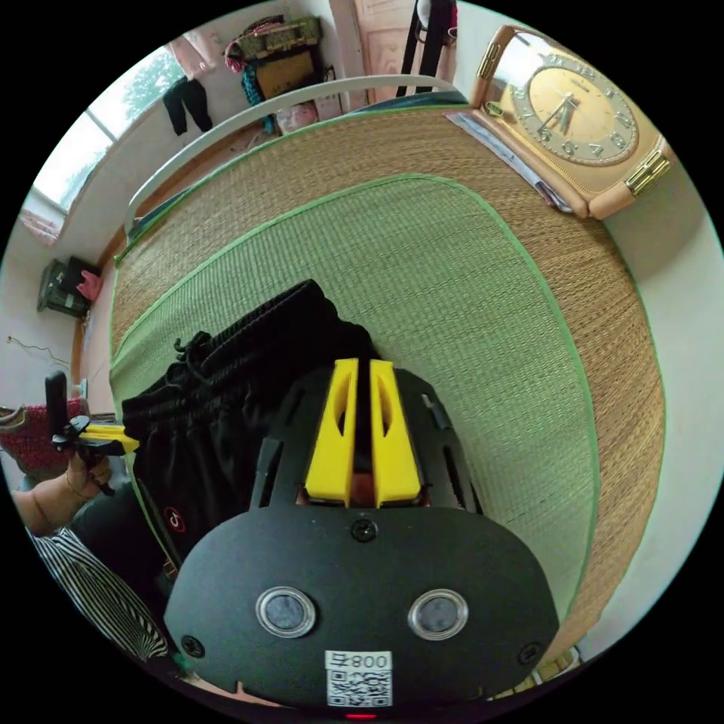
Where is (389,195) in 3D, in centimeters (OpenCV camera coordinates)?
(2.9, -19.4, 19.3)

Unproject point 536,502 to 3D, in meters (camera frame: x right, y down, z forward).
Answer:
(0.164, 0.127, 0.138)

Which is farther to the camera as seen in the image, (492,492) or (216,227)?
(216,227)

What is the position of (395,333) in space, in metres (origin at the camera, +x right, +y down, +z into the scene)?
(0.026, -0.028, 0.169)

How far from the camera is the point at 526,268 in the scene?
170 mm

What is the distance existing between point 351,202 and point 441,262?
0.404 feet

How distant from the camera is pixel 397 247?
7.16 inches

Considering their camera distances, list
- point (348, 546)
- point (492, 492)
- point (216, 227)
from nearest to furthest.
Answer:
1. point (348, 546)
2. point (492, 492)
3. point (216, 227)

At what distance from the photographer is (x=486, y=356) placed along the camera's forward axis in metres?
0.160

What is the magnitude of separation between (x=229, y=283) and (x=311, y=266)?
0.308 ft

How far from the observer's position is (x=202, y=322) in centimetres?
18.5

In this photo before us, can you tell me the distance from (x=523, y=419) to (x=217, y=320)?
11.80 inches

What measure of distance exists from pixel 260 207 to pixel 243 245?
0.062 metres

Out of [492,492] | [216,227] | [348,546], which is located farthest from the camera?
[216,227]

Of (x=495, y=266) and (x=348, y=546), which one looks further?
(x=495, y=266)

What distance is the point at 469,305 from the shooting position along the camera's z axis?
168 millimetres

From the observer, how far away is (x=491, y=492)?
146mm

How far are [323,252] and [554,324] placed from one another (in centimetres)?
24.1

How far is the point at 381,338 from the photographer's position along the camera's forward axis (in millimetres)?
169

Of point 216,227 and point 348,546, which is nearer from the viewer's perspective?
point 348,546

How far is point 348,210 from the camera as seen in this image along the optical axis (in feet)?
0.633

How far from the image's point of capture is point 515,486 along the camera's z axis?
14.2 centimetres

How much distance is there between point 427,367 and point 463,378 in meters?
0.031
